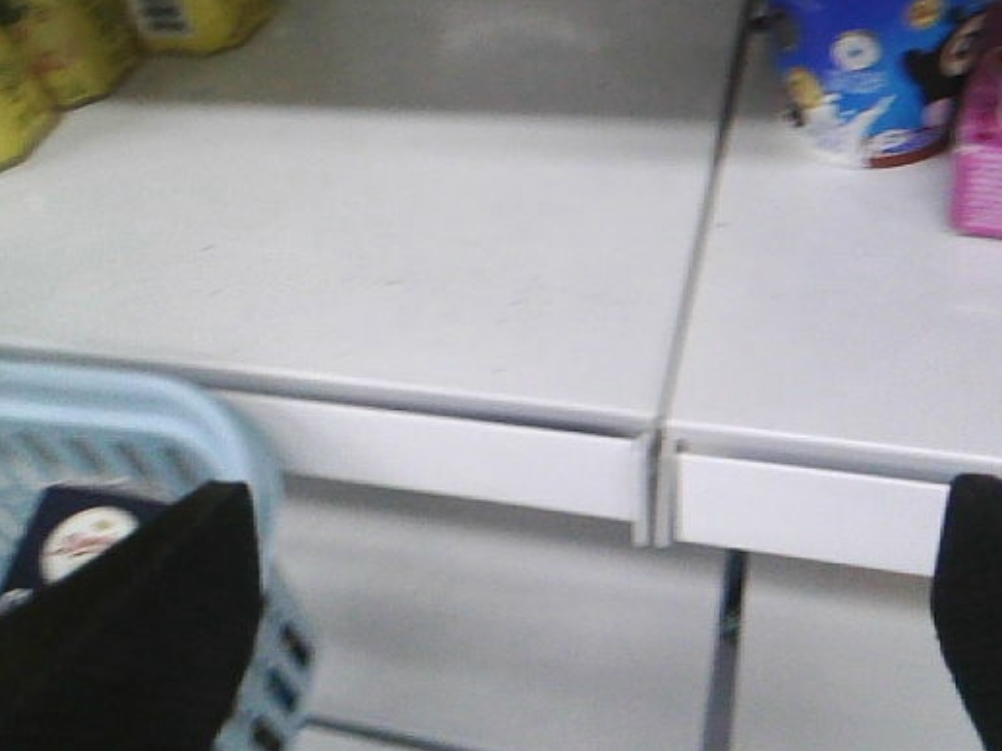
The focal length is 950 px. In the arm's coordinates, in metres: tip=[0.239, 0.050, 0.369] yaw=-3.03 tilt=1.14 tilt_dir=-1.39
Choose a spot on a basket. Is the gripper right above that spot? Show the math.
Basket: at (165, 428)
Spot straight below the gripper: below the picture
Offset right in the picture ≈ -0.151 m
Offset up in the picture ≈ 0.121 m
Picture right, in the arm's axes = (cos(yaw), sin(yaw)) = (cos(-3.03), sin(-3.03)) = (-0.994, -0.111)
Picture up, in the arm's axes = (-sin(yaw), cos(yaw)) = (0.111, -0.994)
Move = offset right × picture right + offset up × picture up = -0.151 × (-0.994, -0.111) + 0.121 × (0.111, -0.994) = (0.164, -0.104) m
New position = tip + move = (0.239, 0.050) + (0.164, -0.104) = (0.403, -0.054) m
Length of the move = √(0.164² + (-0.104)²) = 0.194 m
Lined up (within 0.02 m)? 0.194 ≥ 0.02, so no
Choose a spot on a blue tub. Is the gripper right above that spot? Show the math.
Blue tub: at (881, 12)
Spot straight below the gripper: below the picture
Offset right in the picture ≈ 0.085 m
Offset up in the picture ≈ 0.227 m
Picture right, in the arm's axes = (cos(yaw), sin(yaw)) = (cos(-3.03), sin(-3.03)) = (-0.994, -0.111)
Picture up, in the arm's axes = (-sin(yaw), cos(yaw)) = (0.111, -0.994)
Move = offset right × picture right + offset up × picture up = 0.085 × (-0.994, -0.111) + 0.227 × (0.111, -0.994) = (-0.059, -0.235) m
New position = tip + move = (0.239, 0.050) + (-0.059, -0.235) = (0.180, -0.185) m
Length of the move = √((-0.059)² + (-0.235)²) = 0.242 m
Lined up (within 0.02 m)? 0.242 ≥ 0.02, so no
